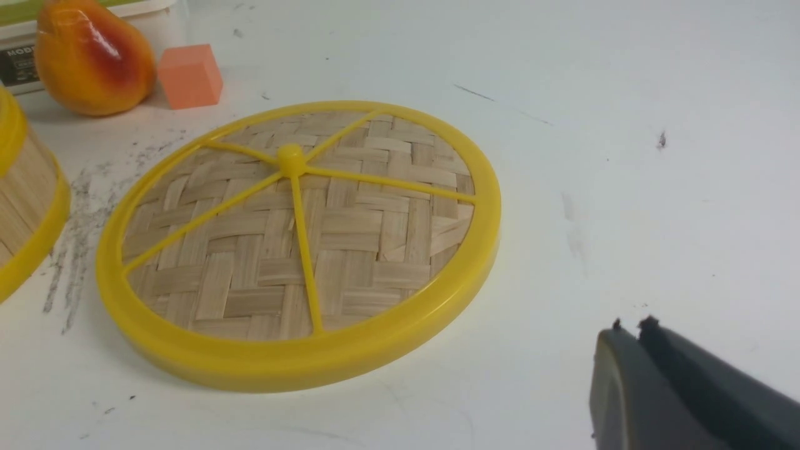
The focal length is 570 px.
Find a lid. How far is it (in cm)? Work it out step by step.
Position in the image: (304, 232)
Opposite edges: (106, 305), (497, 188)
Size in pixels = √((497 - 106)² + (305 - 188)²) = 408 px
Actual size ≈ 20.7 cm
Depth = focal length × actual size / size in pixels = 570 × 20.7 / 408 = 28.9 cm
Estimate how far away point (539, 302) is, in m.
0.274
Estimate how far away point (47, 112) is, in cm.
45.5
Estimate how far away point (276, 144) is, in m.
0.341
